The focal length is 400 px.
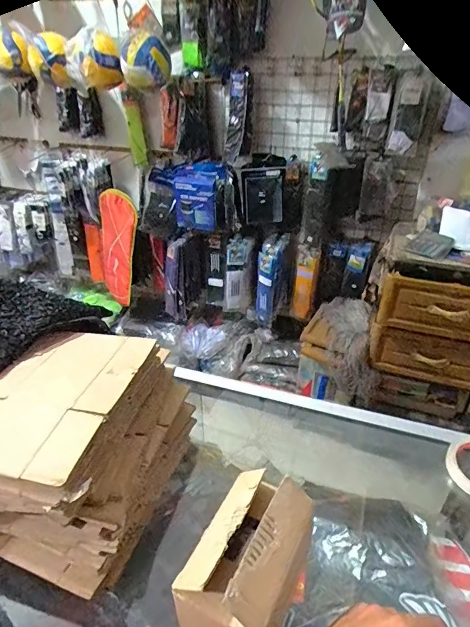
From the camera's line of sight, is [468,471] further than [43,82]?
No

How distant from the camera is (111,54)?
1715 millimetres

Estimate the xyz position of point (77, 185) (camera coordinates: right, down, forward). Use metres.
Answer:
(-0.795, -0.645, 2.004)

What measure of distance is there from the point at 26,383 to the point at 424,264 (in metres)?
1.235

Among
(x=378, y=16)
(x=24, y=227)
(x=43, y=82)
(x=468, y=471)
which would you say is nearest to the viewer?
(x=468, y=471)

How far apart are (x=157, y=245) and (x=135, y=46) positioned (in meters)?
0.840

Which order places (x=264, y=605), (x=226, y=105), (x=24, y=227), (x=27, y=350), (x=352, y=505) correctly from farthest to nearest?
(x=24, y=227)
(x=226, y=105)
(x=352, y=505)
(x=27, y=350)
(x=264, y=605)

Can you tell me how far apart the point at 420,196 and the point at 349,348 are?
66.3cm

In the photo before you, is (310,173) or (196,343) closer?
(310,173)

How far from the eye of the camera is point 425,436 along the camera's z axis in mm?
570

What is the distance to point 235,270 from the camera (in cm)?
189.3

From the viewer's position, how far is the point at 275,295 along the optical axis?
187.5cm

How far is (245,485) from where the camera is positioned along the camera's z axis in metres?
0.398

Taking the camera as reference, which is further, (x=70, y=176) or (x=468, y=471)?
(x=70, y=176)

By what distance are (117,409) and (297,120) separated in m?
1.566

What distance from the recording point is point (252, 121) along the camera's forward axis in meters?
1.661

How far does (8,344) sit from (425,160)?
1.546m

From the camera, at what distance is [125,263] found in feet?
6.570

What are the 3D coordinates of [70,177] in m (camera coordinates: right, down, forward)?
(-0.809, -0.671, 1.955)

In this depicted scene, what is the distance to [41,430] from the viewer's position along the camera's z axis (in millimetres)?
388

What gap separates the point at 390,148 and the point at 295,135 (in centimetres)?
41.1

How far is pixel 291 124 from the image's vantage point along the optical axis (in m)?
1.659

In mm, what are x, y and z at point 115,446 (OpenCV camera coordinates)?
(-126, 140, 418)
